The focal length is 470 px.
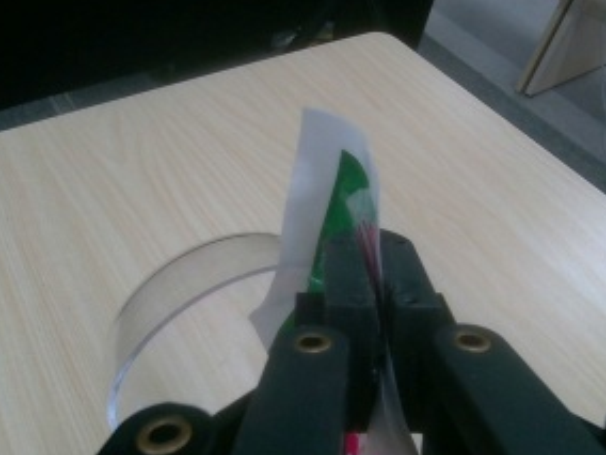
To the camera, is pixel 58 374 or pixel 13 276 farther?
pixel 13 276

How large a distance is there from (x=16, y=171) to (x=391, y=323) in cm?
38.6

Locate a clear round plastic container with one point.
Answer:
[188,289]

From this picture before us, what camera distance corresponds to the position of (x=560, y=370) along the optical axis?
0.305 meters

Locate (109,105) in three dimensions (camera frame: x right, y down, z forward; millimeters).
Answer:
(-177, -112, 433)

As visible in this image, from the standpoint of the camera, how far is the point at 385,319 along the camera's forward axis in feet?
0.272

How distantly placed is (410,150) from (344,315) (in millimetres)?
376

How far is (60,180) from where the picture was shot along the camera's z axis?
372mm

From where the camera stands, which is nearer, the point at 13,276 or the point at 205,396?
the point at 205,396

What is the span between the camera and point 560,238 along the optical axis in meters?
0.382

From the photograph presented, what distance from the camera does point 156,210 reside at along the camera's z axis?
0.362 meters

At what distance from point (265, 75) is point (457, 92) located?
208 millimetres

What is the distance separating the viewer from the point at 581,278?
35.6cm

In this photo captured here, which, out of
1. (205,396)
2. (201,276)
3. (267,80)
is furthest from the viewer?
(267,80)

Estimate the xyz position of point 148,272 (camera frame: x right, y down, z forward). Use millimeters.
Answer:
(-108, 31, 327)

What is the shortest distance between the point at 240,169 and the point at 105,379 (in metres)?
0.194

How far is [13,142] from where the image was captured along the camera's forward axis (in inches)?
15.48

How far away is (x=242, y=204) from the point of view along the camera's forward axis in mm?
374
